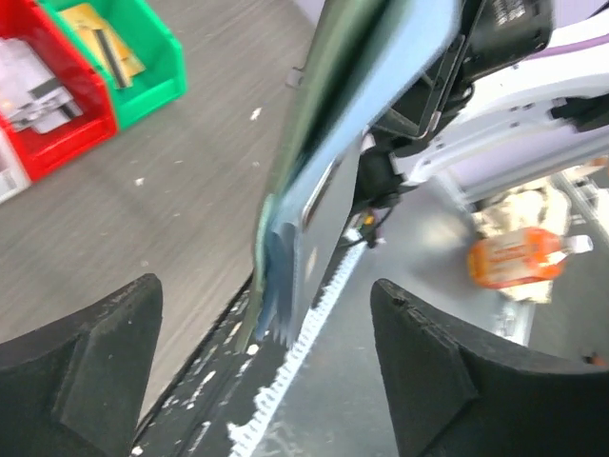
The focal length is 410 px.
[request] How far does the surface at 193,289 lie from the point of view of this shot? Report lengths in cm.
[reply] 51.3
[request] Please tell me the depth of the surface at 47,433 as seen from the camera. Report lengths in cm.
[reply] 6.8
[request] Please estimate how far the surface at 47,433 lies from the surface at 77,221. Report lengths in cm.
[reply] 44.0
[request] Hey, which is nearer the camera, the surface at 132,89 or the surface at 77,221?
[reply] surface at 77,221
